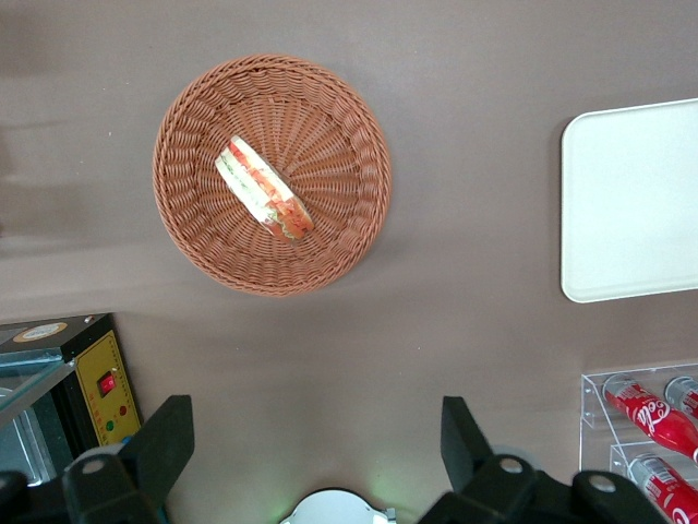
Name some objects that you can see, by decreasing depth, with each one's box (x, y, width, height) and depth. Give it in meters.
1. white rectangular tray: [562, 99, 136, 203], 0.577 m
2. red soda bottle: [628, 453, 70, 71], 0.564 m
3. round wicker basket: [153, 55, 239, 241], 0.546 m
4. red soda bottle: [603, 373, 95, 90], 0.540 m
5. black and yellow machine: [0, 313, 141, 172], 0.509 m
6. wrapped sandwich: [215, 135, 99, 107], 0.486 m

